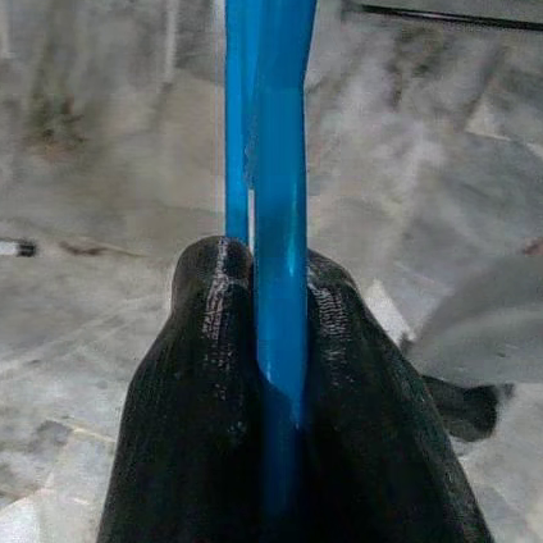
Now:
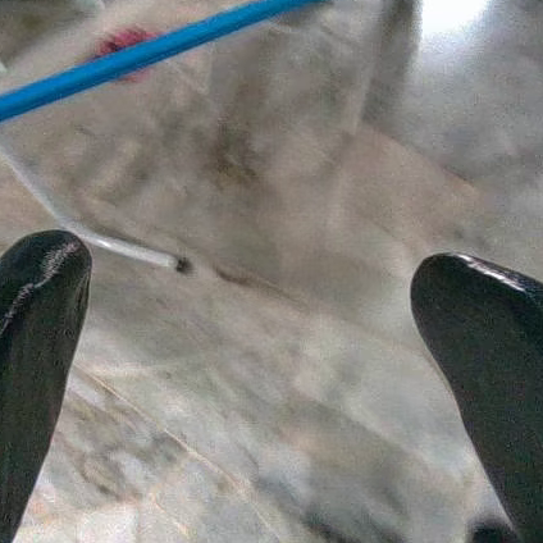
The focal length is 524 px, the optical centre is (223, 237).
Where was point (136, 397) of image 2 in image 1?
[8, 394]
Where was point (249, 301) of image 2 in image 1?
[102, 270]
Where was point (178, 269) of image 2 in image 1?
[23, 254]
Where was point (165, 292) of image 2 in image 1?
[15, 281]
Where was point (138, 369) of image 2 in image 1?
[4, 365]
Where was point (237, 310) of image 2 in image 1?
[92, 281]
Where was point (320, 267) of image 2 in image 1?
[165, 221]
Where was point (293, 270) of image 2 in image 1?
[140, 230]
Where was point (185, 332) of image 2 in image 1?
[44, 316]
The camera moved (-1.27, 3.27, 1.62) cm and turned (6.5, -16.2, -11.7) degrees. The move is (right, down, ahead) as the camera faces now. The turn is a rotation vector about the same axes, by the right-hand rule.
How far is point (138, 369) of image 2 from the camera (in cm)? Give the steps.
Match in image 1: (4, 365)
Lens distortion: small
Corrected for the turn = (4, 365) rotated by (-6.5, 16.2, 11.7) degrees = (133, 386)
Shift in y = 386 − 369 = 17 px
Pixels from centre = 386 − 237 = 149 px
Depth = (focal length × move down − pixels from centre × move ahead) / shift = (524 × 3.27 − 149 × 1.62) / 17 = (1713.48 − 241.38) / 17 = 1472.1 / 17 = 86.6 cm
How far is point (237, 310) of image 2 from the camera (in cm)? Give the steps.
Match in image 1: (92, 281)
Lens distortion: small
Corrected for the turn = (92, 281) rotated by (-6.5, 16.2, 11.7) degrees = (229, 327)
Shift in y = 327 − 310 = 17 px
Pixels from centre = 327 − 237 = 90 px
Depth = (focal length × move down − pixels from centre × move ahead) / shift = (524 × 3.27 − 90 × 1.62) / 17 = (1713.48 − 145.8) / 17 = 1567.68 / 17 = 92.2 cm
